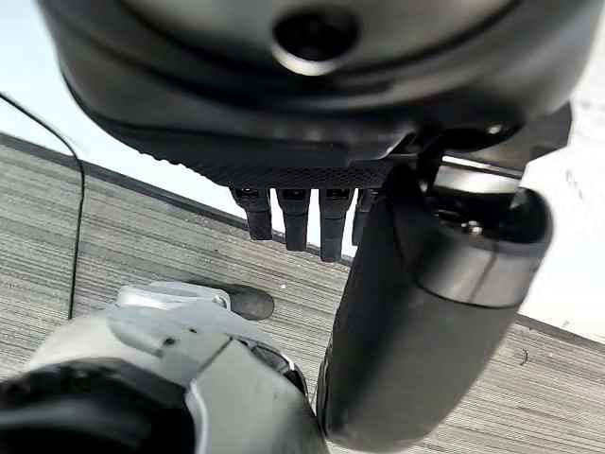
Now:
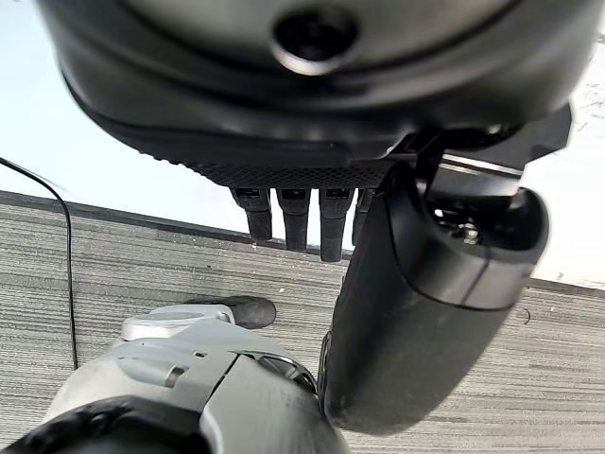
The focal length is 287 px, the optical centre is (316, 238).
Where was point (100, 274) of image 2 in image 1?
[108, 239]
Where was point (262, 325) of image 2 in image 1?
[258, 318]
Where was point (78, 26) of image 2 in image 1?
on the gripper
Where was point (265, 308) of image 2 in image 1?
[263, 302]
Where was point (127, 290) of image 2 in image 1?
[131, 260]
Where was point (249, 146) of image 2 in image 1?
on the gripper
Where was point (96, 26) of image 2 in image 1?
on the gripper
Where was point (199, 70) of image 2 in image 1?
on the gripper
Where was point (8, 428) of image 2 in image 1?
out of view
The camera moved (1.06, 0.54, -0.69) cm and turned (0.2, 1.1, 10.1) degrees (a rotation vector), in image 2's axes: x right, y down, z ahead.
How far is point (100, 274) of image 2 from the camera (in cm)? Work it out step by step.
Match in image 1: (108, 239)
Lens distortion: small
Without the rotation = (108, 239) rotated by (-0.2, -1.1, -10.1) degrees = (103, 277)
Shift in x = 103 - 100 = 3 px, too small to triangulate
Depth by eye ~ 52.6 cm
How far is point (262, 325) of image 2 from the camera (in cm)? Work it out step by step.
Match in image 1: (258, 318)
Lens distortion: small
Without the rotation = (258, 318) rotated by (-0.2, -1.1, -10.1) degrees = (267, 329)
Shift in x = 267 - 262 = 5 px, too small to triangulate
Depth by eye ~ 56.5 cm
